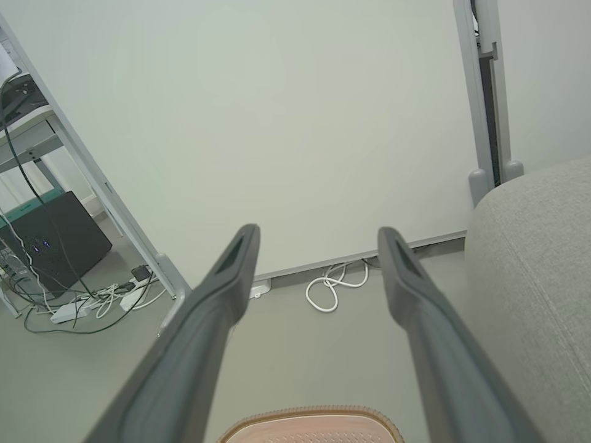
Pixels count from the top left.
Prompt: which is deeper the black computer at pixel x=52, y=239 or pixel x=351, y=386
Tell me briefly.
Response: the black computer at pixel x=52, y=239

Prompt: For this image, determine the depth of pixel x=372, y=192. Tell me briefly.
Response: I'd say 757 mm.

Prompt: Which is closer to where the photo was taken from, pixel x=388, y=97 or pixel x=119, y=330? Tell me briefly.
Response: Pixel x=388, y=97 is closest.

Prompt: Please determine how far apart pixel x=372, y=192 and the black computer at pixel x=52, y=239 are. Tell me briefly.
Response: Close to 1915 mm.

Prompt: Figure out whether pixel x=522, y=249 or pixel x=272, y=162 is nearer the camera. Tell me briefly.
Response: I'd say pixel x=522, y=249.

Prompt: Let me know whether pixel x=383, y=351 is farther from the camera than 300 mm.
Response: yes

